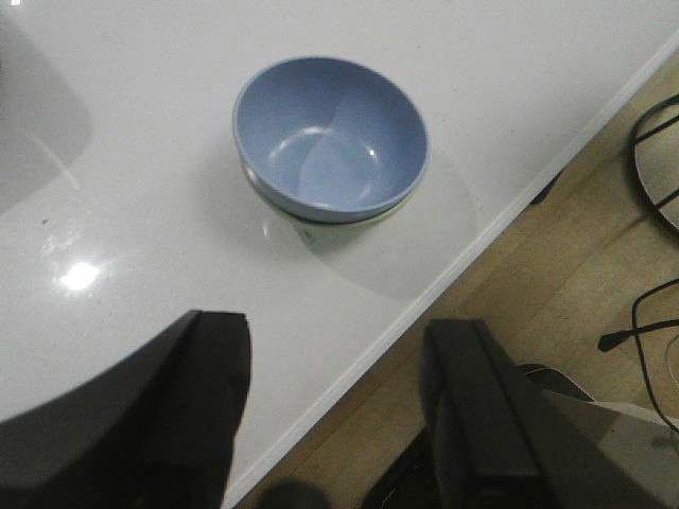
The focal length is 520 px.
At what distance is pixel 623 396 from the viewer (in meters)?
1.10

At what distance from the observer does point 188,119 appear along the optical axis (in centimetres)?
43.8

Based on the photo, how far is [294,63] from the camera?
0.37m

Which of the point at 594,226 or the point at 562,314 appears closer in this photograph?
the point at 562,314

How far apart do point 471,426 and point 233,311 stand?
316 millimetres

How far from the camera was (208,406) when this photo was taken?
0.283 ft

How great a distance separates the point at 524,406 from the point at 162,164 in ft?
1.27

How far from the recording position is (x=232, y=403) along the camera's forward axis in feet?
0.32

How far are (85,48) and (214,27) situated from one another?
0.380 ft

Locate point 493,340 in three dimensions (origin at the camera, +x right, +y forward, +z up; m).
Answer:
(0.030, 0.103, -0.022)

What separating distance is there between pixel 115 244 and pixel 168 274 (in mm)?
48

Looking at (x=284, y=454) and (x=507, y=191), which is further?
(x=507, y=191)

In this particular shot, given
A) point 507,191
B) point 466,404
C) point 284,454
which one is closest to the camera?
point 466,404

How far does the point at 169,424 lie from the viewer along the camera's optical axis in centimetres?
8.3

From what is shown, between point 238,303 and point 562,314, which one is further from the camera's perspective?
point 562,314

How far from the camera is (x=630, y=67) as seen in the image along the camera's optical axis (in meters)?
0.46

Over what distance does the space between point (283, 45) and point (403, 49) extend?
0.11 metres

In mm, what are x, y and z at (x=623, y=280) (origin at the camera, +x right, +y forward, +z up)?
(651, 1207, -114)

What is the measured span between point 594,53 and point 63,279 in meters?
0.48

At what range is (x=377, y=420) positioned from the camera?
1080mm

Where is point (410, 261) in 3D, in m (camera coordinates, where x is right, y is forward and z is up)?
(0.052, 0.388, -0.023)

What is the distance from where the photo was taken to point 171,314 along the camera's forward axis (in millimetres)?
370

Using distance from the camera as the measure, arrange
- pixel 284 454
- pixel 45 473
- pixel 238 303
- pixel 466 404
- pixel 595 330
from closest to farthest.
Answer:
pixel 45 473 < pixel 466 404 < pixel 284 454 < pixel 238 303 < pixel 595 330
